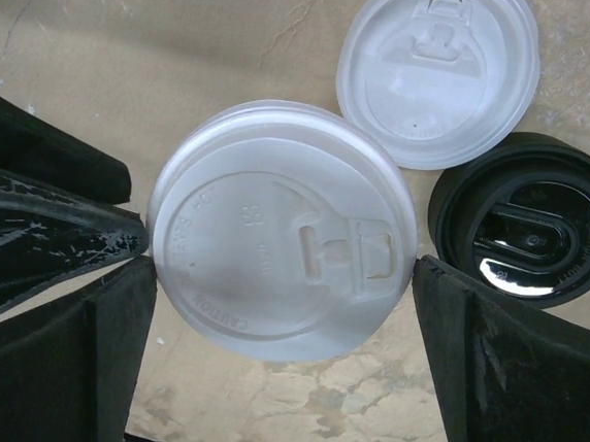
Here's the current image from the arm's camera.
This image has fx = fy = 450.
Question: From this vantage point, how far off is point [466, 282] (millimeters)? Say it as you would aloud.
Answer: one hundred fifteen millimetres

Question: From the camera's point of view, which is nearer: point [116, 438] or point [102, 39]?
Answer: point [116, 438]

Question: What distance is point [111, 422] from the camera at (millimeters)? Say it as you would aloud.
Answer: one hundred fourteen millimetres

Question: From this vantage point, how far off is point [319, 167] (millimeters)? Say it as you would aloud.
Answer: one hundred twenty-eight millimetres

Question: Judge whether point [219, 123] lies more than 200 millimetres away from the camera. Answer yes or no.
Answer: no

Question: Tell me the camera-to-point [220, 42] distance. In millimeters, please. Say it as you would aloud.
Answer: two hundred twenty-seven millimetres

